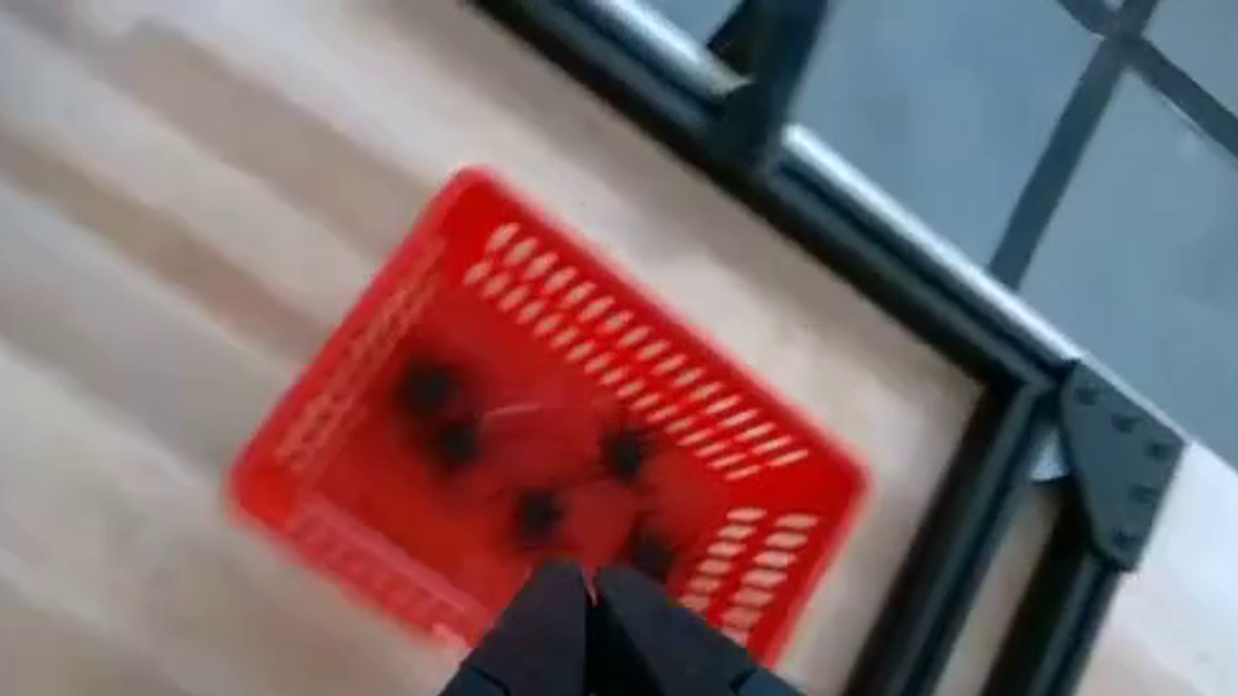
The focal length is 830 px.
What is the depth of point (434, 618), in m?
0.227
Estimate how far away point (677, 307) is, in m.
0.302
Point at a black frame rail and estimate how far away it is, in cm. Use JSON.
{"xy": [710, 110], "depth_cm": 29.2}
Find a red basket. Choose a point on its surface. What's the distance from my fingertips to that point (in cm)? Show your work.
Where the fingertips would meet: pixel (596, 597), depth ~ 10.9 cm
Red basket: pixel (512, 426), depth ~ 27.9 cm
Forward = object depth - fingertip depth = 27.9 - 10.9 = 17.0 cm
Right of the fingertips ~ -1.2 cm
Down from the fingertips ~ -2.9 cm
Distance = sqrt(forward**2 + right**2 + down**2) = sqrt(17.0**2 + (-1.2)**2 + (-2.9)**2) = 17.3 cm
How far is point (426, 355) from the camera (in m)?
0.273
